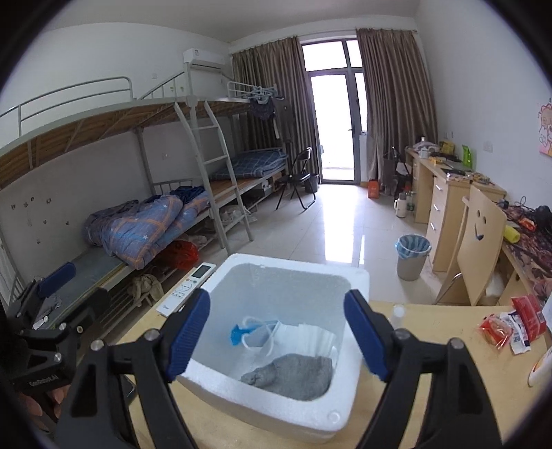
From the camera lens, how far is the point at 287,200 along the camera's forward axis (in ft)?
10.124

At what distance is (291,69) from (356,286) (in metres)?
3.676

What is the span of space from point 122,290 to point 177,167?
1.797 meters

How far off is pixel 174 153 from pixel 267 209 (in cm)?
150.4

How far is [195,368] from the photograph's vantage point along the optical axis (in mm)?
134

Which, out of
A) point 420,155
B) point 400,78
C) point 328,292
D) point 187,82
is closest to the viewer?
point 328,292

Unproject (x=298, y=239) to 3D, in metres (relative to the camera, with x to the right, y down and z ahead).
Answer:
(0.214, 0.039, 2.072)

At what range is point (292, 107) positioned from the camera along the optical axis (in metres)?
2.987

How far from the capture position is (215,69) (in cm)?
262.7

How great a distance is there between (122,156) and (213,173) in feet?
4.968

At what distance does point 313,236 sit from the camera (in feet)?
6.831

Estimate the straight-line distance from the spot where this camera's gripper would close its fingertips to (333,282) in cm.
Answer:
11.3

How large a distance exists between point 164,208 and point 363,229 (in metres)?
1.862

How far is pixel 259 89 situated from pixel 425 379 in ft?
10.120

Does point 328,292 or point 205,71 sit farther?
point 205,71

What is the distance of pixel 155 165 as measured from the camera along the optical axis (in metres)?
2.200

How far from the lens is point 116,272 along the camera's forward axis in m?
1.088

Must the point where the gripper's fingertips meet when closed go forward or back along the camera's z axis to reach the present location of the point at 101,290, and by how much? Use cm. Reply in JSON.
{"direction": "back", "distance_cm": 2.2}

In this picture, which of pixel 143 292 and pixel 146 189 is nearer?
pixel 143 292

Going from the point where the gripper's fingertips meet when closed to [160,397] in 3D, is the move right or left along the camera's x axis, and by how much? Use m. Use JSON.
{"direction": "left", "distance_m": 0.038}

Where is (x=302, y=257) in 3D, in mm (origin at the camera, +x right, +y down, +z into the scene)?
(223, 188, 1802)

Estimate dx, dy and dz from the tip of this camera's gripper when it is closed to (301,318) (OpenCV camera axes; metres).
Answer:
(0.032, 0.073, 0.134)

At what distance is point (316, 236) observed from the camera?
207.6cm

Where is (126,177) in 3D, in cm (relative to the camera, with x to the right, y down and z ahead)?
(-167.8, -64.3, 186.9)

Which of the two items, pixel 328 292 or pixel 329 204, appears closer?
pixel 328 292

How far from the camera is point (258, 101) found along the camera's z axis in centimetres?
229.9

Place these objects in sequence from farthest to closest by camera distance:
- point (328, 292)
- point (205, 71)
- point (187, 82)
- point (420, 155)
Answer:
point (205, 71), point (420, 155), point (187, 82), point (328, 292)
